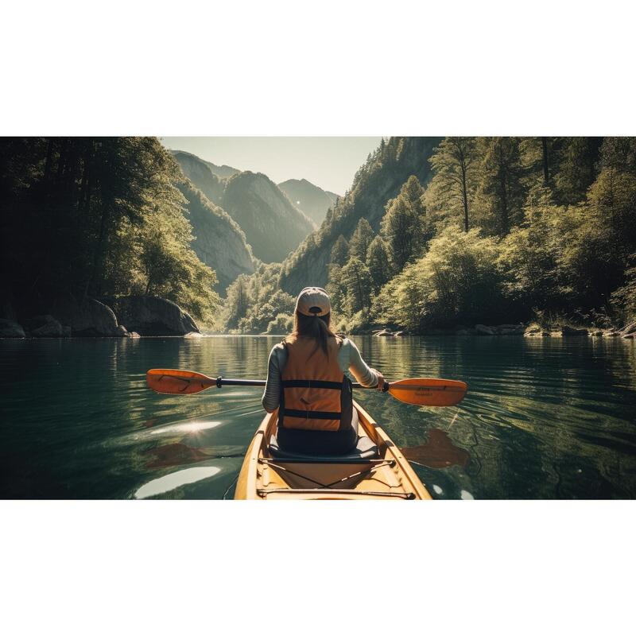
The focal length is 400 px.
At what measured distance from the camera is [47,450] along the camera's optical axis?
13.6 ft

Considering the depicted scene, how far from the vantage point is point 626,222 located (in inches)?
813

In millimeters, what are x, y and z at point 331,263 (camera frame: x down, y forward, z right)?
(-8869, 65250, 2266)

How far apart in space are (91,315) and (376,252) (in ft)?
113

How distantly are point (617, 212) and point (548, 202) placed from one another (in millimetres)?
9722

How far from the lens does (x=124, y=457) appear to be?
13.2 ft

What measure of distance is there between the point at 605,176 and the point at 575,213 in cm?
279

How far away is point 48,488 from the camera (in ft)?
10.8

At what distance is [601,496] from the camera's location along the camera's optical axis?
3088mm

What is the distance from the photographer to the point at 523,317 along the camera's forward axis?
92.1 ft

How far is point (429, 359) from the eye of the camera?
12688mm

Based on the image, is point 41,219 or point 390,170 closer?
point 41,219

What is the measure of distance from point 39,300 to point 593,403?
89.0ft

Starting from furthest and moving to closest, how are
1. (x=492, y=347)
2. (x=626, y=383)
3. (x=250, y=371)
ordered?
(x=492, y=347) > (x=250, y=371) > (x=626, y=383)

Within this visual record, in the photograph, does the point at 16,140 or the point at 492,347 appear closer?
the point at 492,347

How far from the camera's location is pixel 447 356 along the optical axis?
1373cm

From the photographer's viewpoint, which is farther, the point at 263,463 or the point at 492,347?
the point at 492,347

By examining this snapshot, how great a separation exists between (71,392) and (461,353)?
40.4 ft

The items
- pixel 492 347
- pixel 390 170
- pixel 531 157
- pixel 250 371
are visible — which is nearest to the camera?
pixel 250 371

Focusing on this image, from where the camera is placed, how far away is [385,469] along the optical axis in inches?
122

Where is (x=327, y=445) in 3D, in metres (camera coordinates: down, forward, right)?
(1.01, 3.16, 0.07)

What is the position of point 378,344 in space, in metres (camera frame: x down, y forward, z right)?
(1.57, 23.62, 3.54)

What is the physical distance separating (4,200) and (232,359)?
18.7 m
